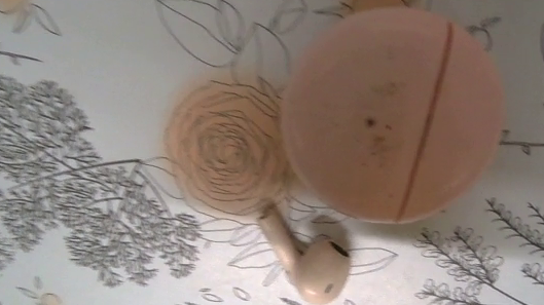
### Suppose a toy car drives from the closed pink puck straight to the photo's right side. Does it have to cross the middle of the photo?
no

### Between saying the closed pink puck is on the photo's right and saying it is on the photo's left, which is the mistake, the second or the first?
the second

